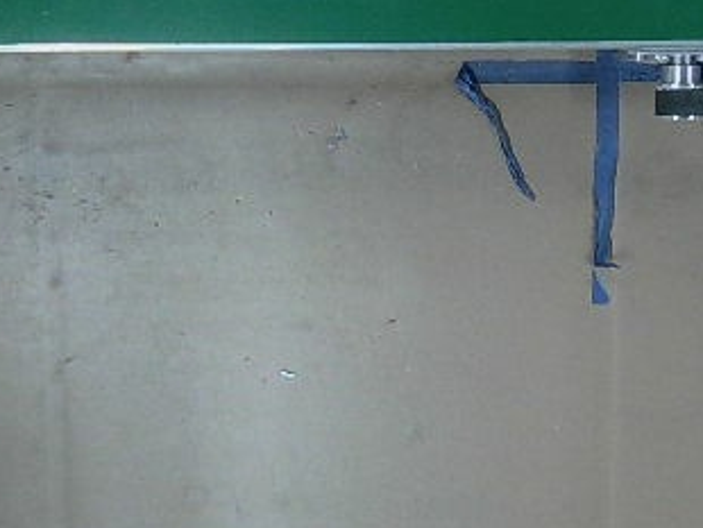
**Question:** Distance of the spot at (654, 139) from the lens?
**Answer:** 17.3 inches

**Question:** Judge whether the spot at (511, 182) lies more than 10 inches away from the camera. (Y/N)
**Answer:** Y

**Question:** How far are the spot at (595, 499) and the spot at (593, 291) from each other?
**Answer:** 3.7 inches

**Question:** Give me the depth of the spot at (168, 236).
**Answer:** 18.9 inches

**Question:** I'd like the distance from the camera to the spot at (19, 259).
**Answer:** 19.3 inches

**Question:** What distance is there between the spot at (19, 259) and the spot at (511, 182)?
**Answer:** 8.7 inches

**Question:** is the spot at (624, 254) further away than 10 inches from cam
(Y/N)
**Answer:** Y

